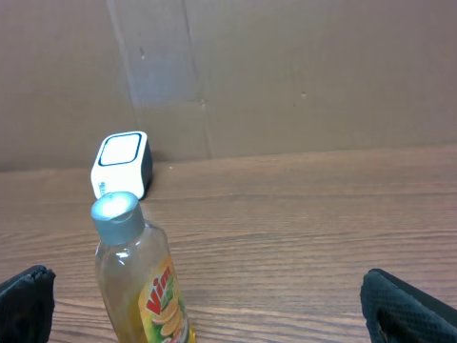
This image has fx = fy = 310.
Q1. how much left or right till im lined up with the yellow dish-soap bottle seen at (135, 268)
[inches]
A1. 2.1 inches to the left

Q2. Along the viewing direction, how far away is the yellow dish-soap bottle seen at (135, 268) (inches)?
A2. 8.3 inches

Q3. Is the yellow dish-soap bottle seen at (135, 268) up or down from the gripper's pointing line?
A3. down

